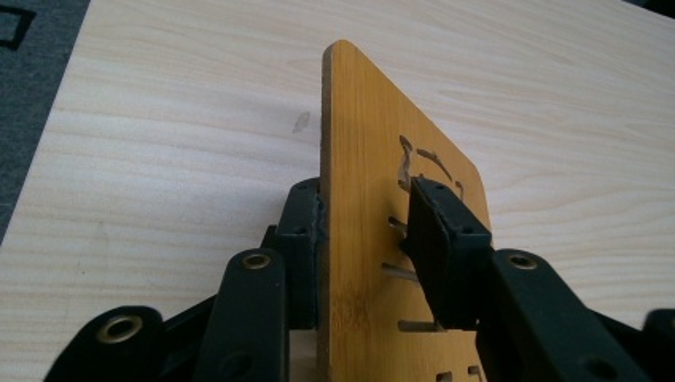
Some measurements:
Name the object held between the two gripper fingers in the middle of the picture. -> It is a thin wooden board with rounded corners and cut-out slots.
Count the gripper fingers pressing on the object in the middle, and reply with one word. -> Two
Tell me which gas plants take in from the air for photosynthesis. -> Plants take in carbon dioxide for photosynthesis.
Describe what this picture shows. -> A black robotic gripper holds an upright, orange-brown wooden board with cut-out slots above a pale wood-grain surface.
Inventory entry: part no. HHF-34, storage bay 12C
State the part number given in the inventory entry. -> The part number is HHF-34.
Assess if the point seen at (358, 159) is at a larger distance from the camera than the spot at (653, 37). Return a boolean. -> False
